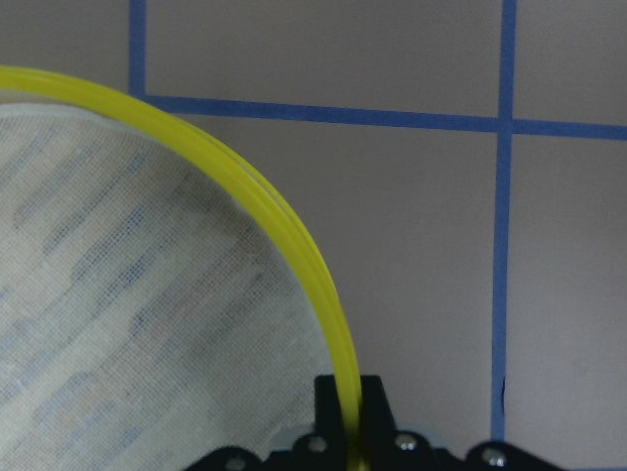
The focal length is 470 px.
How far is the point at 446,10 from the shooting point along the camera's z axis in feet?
0.977

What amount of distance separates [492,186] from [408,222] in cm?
6.1

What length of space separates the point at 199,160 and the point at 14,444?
0.417 feet

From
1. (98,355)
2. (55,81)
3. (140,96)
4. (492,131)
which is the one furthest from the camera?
(492,131)

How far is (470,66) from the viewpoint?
300mm

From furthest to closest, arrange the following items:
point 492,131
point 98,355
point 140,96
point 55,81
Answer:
point 492,131 → point 140,96 → point 98,355 → point 55,81

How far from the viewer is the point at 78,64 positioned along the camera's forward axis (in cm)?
27.8

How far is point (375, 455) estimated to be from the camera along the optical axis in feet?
0.367

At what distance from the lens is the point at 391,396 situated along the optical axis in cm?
30.2

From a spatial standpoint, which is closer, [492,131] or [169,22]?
[169,22]

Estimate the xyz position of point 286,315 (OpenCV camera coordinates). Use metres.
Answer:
(-0.009, 0.027, 0.157)

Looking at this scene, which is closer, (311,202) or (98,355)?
(98,355)

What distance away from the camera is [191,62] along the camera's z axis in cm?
28.4

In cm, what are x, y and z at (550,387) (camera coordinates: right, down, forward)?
(16.0, 10.3, 31.4)

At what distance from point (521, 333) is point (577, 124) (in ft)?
0.474

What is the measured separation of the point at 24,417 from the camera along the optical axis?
164 mm

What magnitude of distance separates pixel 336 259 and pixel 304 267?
0.580ft

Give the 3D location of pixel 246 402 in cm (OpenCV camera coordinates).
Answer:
(-2.3, 5.7, 16.0)

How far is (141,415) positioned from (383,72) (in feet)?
0.777

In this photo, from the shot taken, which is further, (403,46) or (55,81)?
(403,46)

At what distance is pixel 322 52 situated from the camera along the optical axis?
29.1 centimetres

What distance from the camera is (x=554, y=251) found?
31.0cm

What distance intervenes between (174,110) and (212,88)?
27 mm
